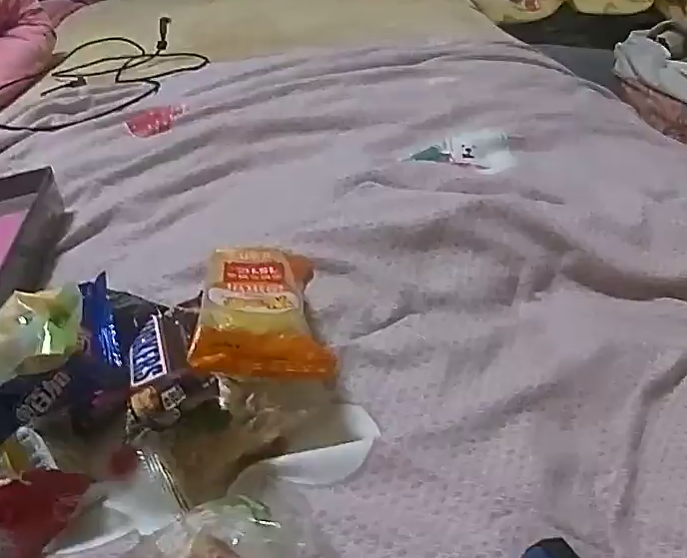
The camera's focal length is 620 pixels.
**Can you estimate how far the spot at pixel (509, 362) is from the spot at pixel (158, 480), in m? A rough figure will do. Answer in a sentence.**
It's about 0.15 metres.

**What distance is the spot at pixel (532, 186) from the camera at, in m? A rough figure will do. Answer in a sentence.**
I'd say 0.35 metres.

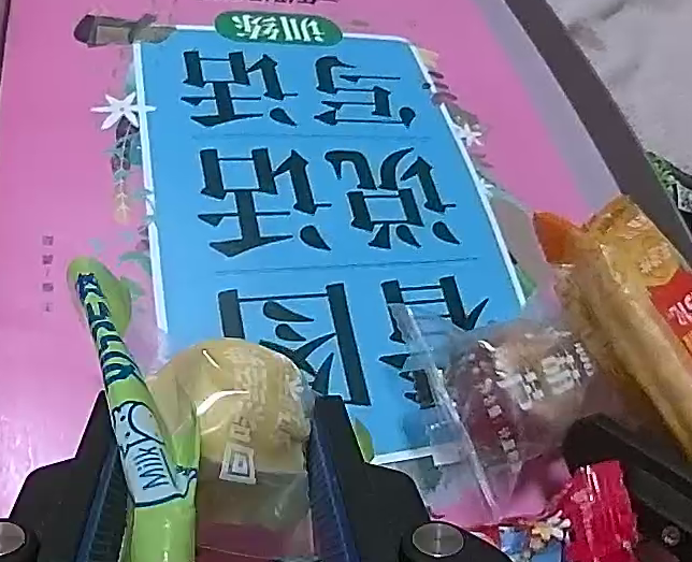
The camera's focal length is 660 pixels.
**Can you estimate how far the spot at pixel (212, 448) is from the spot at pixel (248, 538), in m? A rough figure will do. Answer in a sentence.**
It's about 0.03 metres.

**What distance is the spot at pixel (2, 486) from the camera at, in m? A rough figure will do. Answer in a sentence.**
I'd say 0.13 metres.

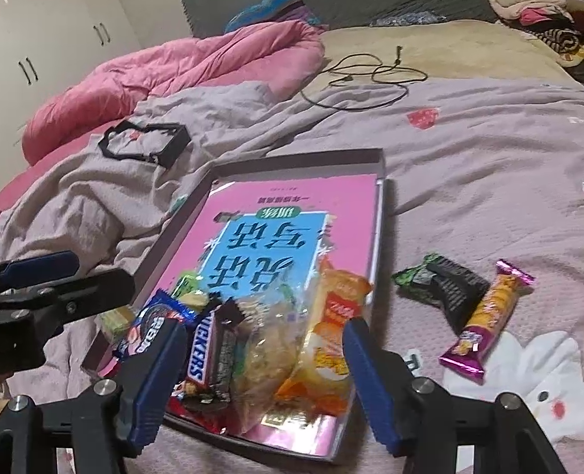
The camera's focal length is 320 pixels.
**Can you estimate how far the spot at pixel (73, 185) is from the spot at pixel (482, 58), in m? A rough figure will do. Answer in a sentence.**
It's about 1.00 metres.

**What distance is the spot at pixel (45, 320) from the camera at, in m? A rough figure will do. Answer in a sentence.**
I'd say 0.08 metres.

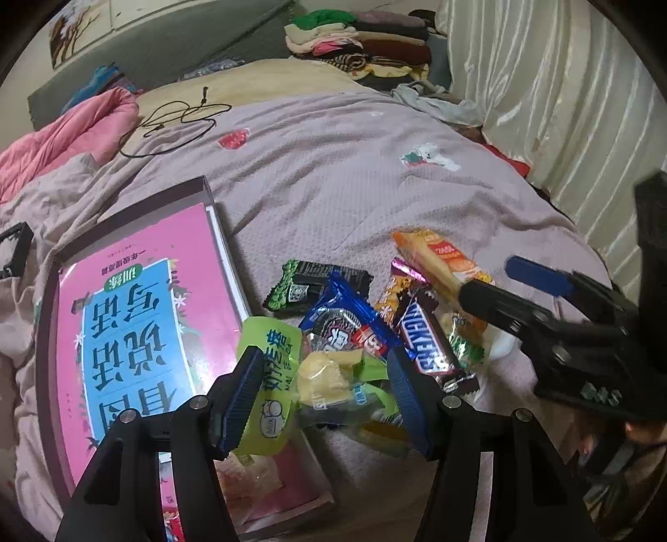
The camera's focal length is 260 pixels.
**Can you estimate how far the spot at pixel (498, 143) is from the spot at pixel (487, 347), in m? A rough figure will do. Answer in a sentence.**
It's about 1.45 metres.

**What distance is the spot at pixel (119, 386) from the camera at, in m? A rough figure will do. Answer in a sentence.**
I'd say 0.14 metres.

